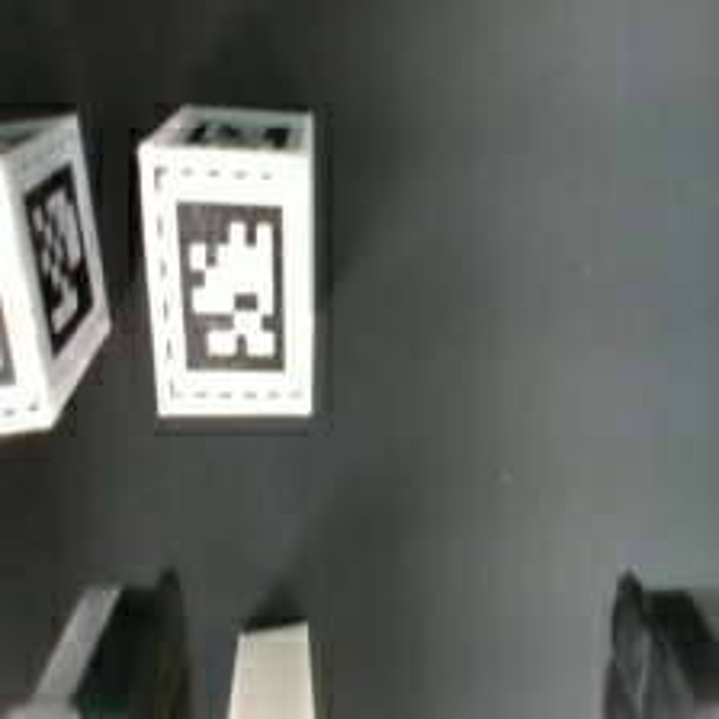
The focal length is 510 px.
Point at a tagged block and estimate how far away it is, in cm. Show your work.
Pixel: (226, 194)
Opposite edges: (148, 263), (312, 258)
Size in pixels = √((312 − 148)² + (263 − 258)²) = 164 px
True size ≈ 3.2 cm
Depth = focal length × true size / size in pixels = 510 × 3.2 / 164 = 10.0 cm
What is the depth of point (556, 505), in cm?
15.6
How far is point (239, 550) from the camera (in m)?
0.151
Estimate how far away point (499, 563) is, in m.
0.159
